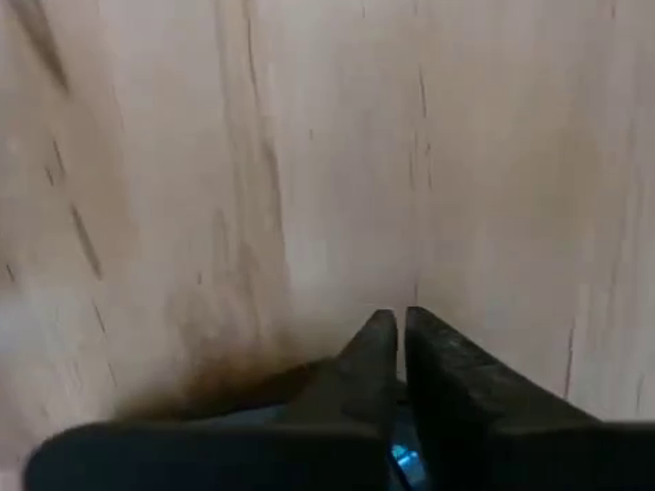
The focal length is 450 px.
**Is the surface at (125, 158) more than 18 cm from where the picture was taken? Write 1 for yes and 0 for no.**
0

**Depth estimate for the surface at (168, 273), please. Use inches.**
~5.7 in.

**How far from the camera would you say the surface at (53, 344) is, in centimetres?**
~16.2 cm.

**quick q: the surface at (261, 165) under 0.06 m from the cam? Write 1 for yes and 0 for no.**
0

